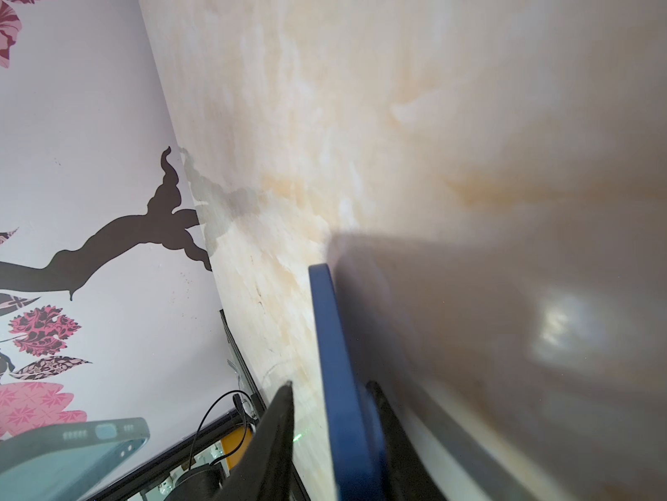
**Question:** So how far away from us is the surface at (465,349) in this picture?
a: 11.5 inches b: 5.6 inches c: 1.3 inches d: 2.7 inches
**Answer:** d

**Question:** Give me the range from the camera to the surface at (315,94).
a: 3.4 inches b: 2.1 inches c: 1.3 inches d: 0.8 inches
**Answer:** a

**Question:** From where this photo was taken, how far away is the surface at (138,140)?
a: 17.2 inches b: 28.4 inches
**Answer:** a

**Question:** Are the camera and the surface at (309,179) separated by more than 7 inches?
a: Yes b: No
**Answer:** b

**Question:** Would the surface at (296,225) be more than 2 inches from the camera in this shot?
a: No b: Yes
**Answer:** b

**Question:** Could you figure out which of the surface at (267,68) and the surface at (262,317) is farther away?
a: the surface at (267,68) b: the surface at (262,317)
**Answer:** b

